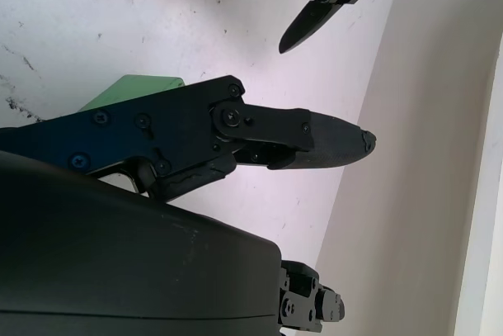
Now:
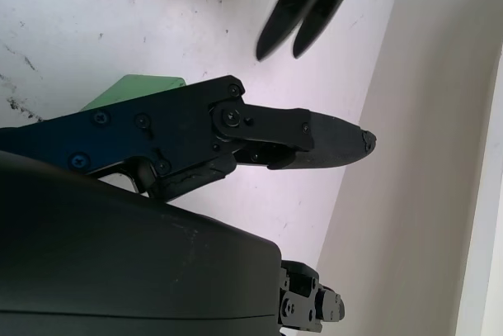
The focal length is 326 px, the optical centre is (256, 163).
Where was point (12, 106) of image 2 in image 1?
[11, 106]
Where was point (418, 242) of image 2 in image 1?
[417, 241]
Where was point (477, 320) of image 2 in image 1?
[476, 319]
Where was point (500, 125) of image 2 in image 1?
[498, 124]
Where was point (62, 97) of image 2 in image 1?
[61, 96]
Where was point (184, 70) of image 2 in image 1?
[182, 70]
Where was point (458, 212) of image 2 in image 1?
[456, 211]
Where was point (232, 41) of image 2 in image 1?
[231, 41]
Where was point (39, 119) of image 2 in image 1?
[38, 119]
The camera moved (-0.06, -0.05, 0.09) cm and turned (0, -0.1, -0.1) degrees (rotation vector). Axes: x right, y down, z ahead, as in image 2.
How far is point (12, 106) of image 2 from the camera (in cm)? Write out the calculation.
Same point in image 1: (11, 106)
Lens distortion: small
Without the rotation = (11, 106) rotated by (0, 0.1, 0.1) degrees = (12, 106)
Disparity in x = 12 − 12 = 0 px, too small to triangulate
Estimated depth ≈ 16.4 cm
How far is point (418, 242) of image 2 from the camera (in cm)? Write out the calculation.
Same point in image 1: (417, 241)
Lens distortion: small
Without the rotation = (417, 241) rotated by (0, 0.1, 0.1) degrees = (418, 241)
Disparity in y = 241 − 242 = -1 px, too small to triangulate
Estimated depth ≈ 78.1 cm
